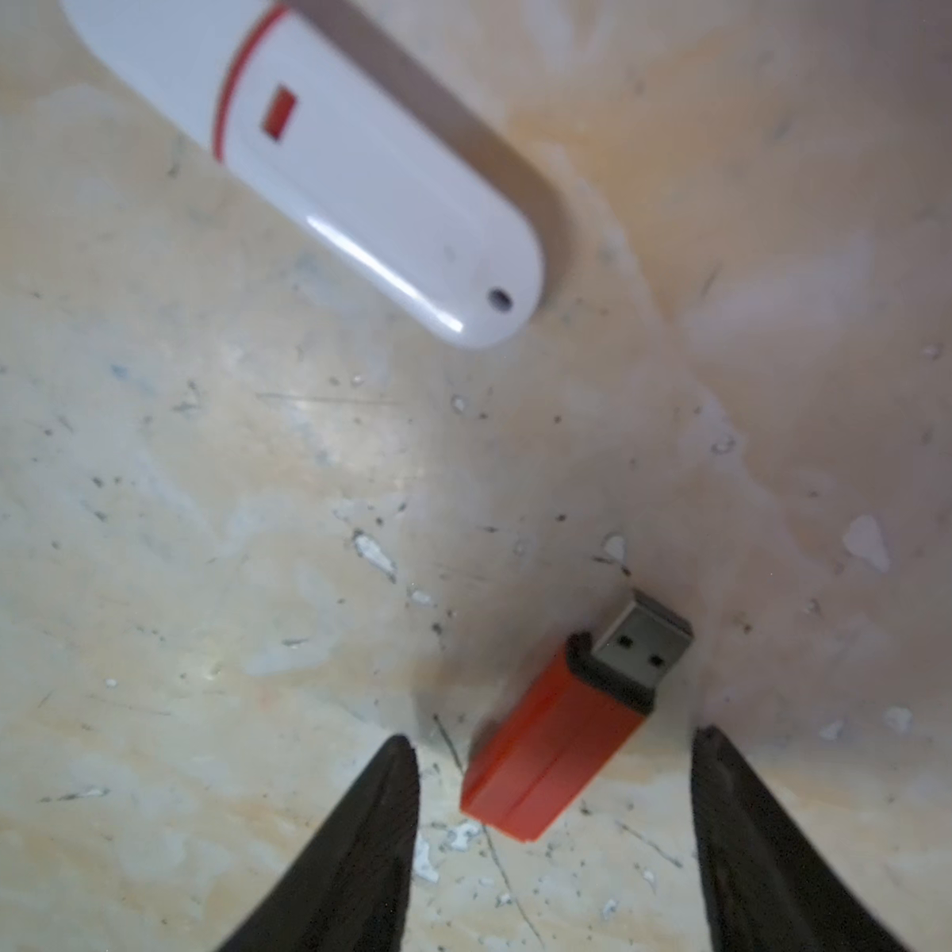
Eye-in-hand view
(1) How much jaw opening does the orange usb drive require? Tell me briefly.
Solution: 0.018 m, roughly.
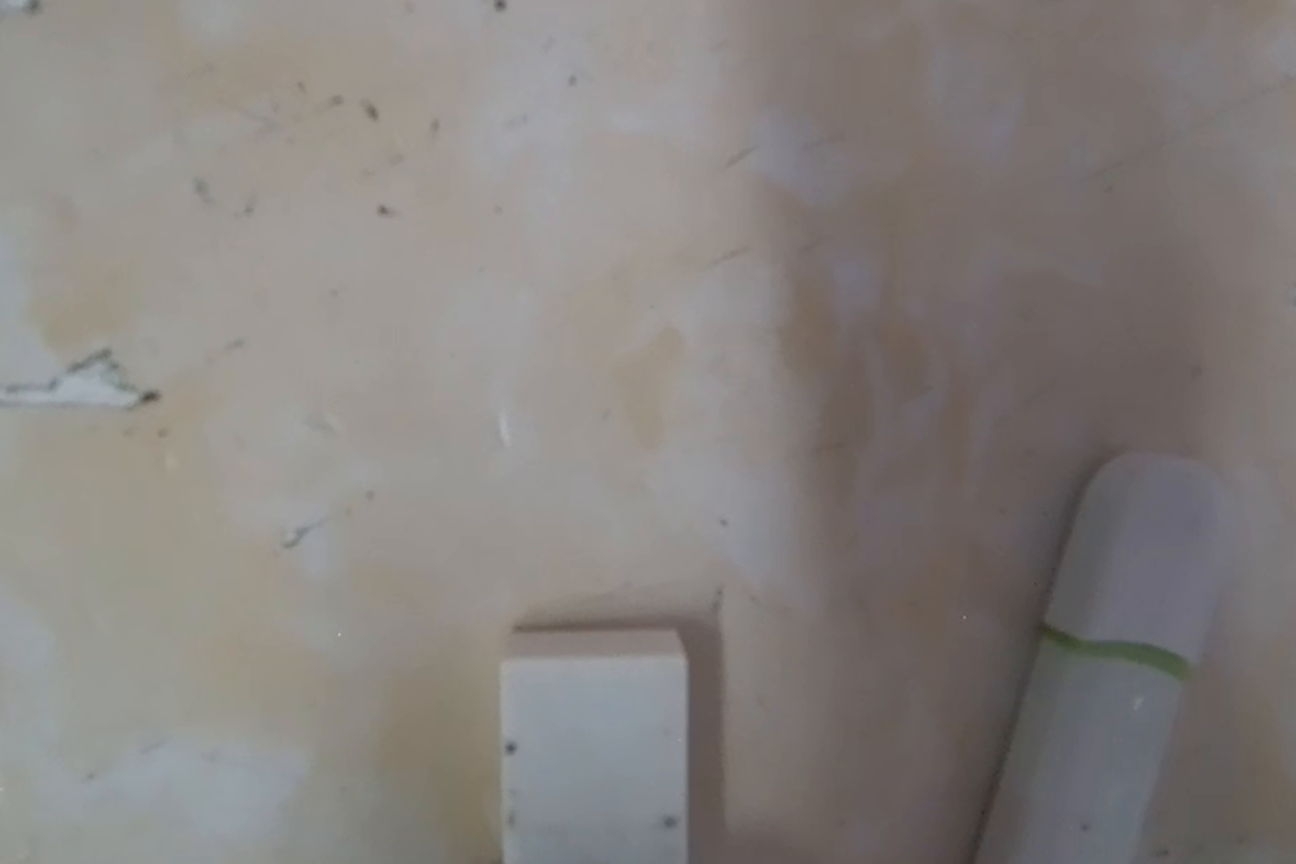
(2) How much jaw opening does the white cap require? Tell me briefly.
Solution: 0.020 m, roughly.
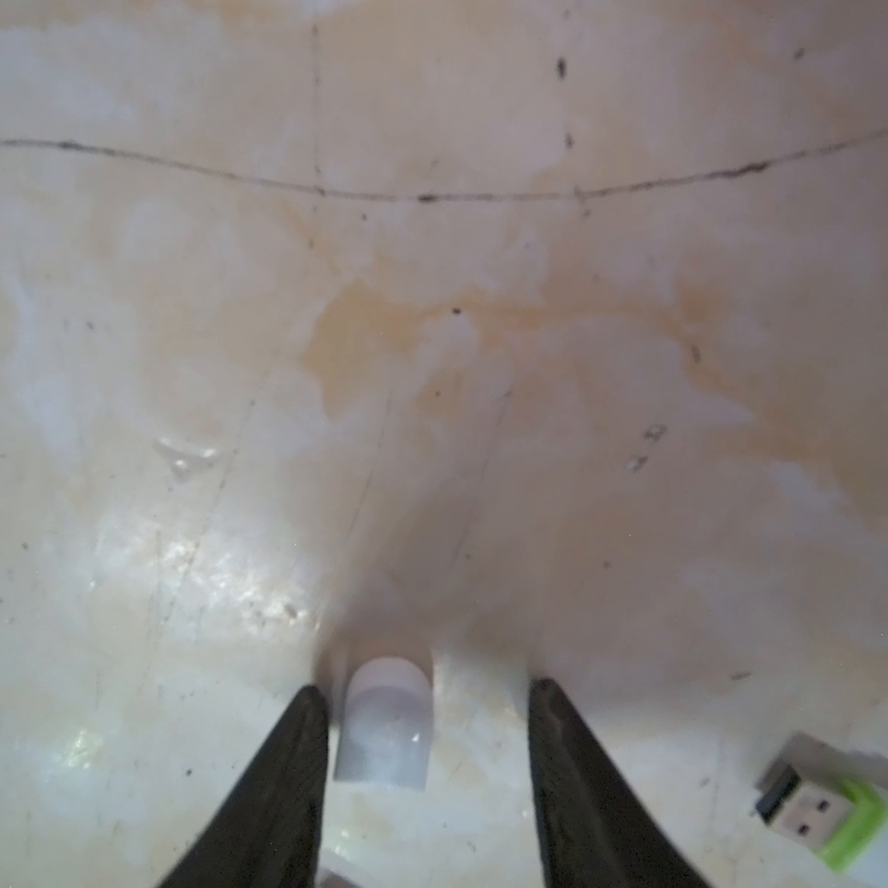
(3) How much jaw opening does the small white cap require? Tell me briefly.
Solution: 0.016 m, roughly.
